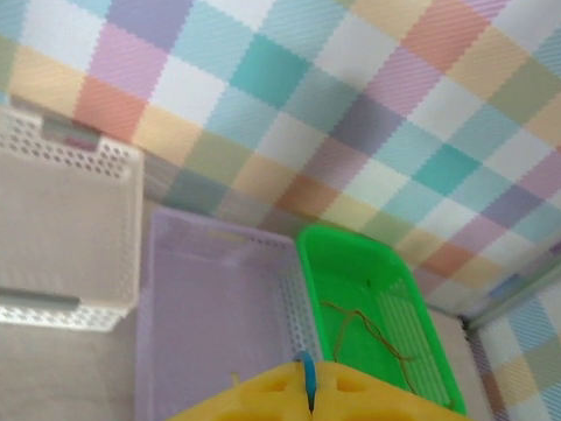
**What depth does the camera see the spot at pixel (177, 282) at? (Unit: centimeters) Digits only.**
70.4

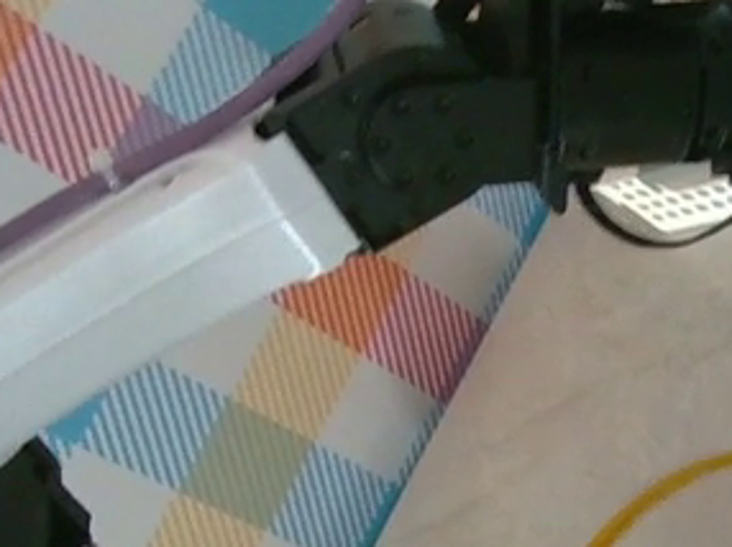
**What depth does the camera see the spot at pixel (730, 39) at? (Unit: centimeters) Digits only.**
33.1

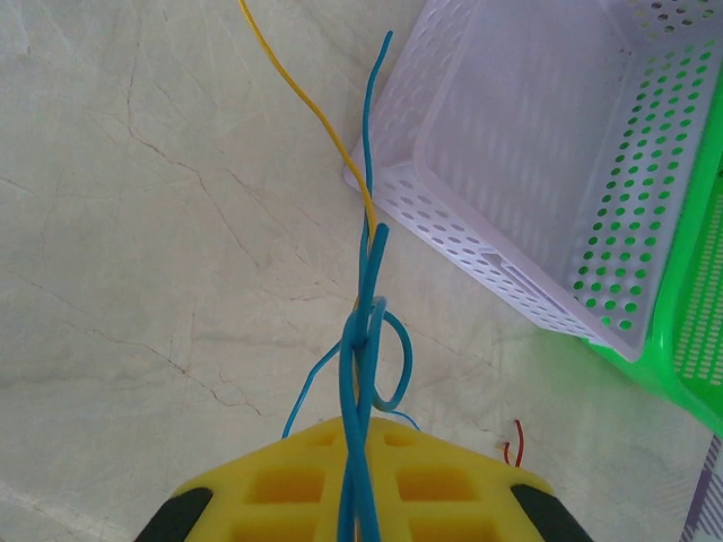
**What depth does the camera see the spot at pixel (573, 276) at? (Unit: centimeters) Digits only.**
38.7

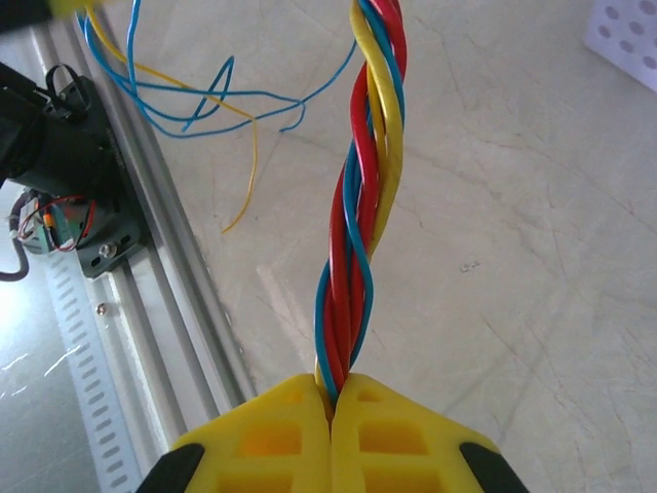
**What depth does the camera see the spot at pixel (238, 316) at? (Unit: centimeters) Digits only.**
29.4

